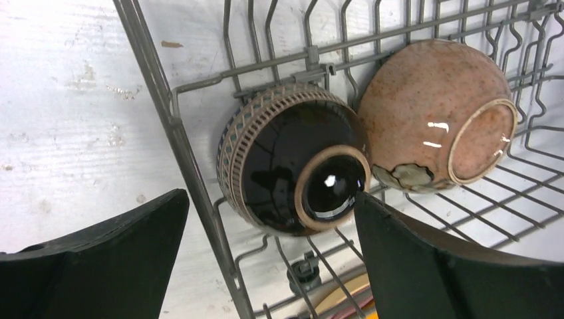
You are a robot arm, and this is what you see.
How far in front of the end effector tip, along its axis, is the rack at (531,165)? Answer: about 15.3 centimeters
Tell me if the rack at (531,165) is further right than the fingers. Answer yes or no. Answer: yes
